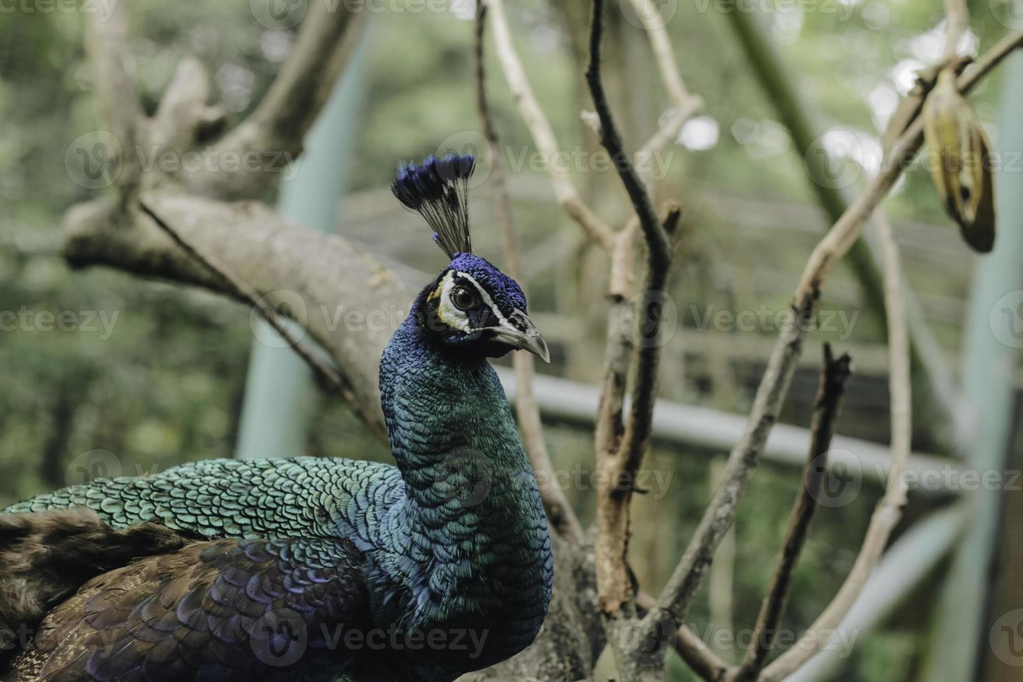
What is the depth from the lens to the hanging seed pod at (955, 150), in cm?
165.4
